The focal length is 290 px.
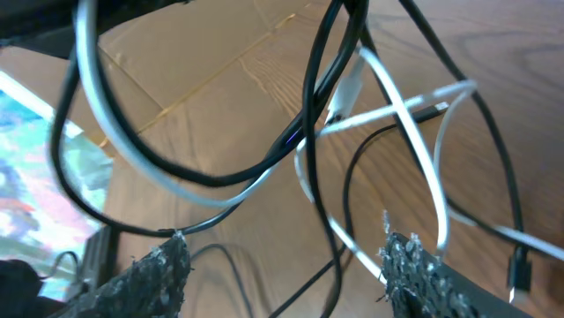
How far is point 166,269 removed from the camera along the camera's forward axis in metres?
0.08

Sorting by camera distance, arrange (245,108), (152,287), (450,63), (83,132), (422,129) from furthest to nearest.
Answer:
(83,132), (245,108), (450,63), (422,129), (152,287)

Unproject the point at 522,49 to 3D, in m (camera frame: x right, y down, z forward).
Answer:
(0.288, -0.127, 0.336)

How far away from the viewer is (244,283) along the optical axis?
1.065 ft

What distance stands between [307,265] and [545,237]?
0.651 ft

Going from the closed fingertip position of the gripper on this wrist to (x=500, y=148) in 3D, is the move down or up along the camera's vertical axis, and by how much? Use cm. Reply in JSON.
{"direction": "up", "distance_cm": 4.3}

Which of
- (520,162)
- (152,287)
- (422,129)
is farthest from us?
(422,129)

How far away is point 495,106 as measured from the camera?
306 millimetres

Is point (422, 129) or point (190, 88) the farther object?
point (190, 88)

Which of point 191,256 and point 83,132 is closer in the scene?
point 191,256

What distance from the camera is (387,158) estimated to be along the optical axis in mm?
334

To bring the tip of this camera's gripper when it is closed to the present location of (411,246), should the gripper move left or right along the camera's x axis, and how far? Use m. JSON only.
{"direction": "right", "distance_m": 0.037}

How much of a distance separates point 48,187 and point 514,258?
1053 millimetres

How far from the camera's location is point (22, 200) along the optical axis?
824mm

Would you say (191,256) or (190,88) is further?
(190,88)

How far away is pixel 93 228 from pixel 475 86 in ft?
3.60

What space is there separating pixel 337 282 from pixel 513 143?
21.4cm

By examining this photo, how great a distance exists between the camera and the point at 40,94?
70.5cm

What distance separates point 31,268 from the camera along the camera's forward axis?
0.34 metres

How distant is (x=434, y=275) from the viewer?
66 mm

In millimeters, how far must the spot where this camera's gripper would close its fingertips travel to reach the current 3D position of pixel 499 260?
216

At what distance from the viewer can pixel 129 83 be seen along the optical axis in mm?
760

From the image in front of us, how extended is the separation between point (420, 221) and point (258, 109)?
379 mm

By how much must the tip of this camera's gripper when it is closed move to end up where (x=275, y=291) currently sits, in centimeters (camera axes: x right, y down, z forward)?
(-0.4, 10.5, 20.4)

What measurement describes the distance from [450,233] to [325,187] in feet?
0.47

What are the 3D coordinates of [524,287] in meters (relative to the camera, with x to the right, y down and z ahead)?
(0.169, 0.090, 0.195)

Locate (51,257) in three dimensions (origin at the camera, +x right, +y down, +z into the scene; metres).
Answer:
(-0.764, 0.336, 0.950)
